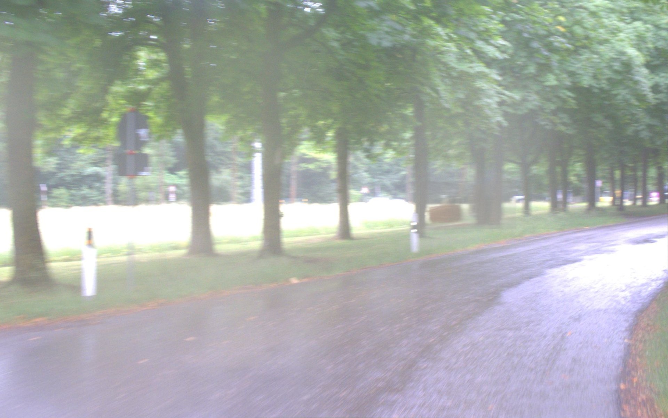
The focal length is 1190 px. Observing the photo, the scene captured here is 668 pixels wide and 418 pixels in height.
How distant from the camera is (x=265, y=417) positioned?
7.77m

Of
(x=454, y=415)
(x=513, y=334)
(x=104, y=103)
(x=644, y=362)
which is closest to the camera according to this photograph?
(x=454, y=415)

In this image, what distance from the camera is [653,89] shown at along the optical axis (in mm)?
50062

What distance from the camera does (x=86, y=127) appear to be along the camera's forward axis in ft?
117

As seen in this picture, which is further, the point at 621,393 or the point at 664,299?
the point at 664,299

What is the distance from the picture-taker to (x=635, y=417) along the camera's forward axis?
8117 millimetres

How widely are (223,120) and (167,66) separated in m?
2.64

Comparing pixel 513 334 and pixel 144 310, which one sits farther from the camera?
pixel 144 310

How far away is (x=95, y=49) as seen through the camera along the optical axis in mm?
29622

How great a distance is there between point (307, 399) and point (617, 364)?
3293mm

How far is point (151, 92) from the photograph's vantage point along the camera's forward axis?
3532 cm

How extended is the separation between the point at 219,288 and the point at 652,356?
7.74 metres

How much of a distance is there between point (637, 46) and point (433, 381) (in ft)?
141

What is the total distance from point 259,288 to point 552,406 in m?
9.65

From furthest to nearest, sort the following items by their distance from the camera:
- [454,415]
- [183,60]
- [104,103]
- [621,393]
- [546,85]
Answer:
[546,85], [104,103], [183,60], [621,393], [454,415]

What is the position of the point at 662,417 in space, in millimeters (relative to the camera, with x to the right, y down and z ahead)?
(2267, 1446, 8163)

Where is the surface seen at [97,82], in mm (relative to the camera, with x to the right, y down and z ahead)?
(-5687, -2955, 28912)

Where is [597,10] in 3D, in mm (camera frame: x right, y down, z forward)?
(9913, -7177, 44516)

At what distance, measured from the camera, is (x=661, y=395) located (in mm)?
8347

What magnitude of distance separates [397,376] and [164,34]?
25007 millimetres

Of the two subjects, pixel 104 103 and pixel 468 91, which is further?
pixel 104 103

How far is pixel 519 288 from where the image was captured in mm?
16623

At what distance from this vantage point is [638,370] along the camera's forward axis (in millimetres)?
10044
